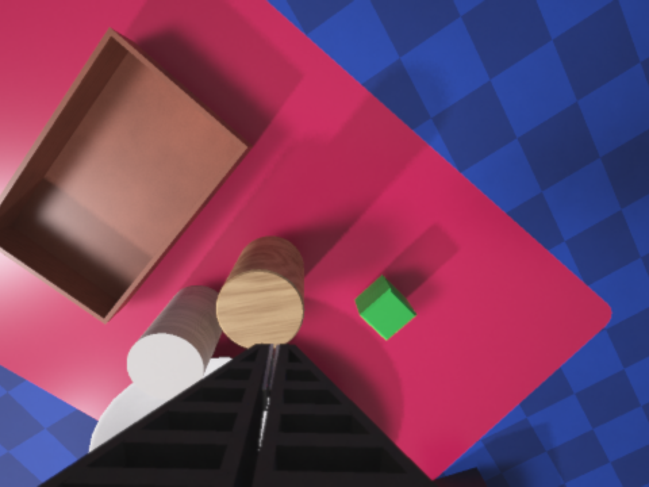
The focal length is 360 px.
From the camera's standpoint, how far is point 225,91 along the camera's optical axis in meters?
0.20

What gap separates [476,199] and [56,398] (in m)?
0.32

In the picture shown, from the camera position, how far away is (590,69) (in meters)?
0.21

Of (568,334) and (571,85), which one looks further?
(568,334)

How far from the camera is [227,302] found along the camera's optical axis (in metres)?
0.17

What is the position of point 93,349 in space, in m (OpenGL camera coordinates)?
(-0.161, -0.074, -0.242)

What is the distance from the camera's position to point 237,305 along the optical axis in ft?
0.56

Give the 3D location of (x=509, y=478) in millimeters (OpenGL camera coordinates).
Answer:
(146, -187, -295)

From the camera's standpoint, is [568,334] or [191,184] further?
[568,334]

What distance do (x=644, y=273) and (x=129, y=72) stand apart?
34.7 centimetres

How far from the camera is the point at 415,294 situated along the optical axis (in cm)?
24.5

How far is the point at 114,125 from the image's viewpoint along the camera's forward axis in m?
0.20

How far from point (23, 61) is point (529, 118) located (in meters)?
0.29

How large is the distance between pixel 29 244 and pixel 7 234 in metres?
0.01

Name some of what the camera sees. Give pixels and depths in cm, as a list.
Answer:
- block [384,307]: 21.9 cm
- tray [112,179]: 20.9 cm
- cylinder [264,294]: 17.0 cm

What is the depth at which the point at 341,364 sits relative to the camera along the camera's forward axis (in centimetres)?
25.7

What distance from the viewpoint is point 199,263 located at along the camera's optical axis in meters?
0.23
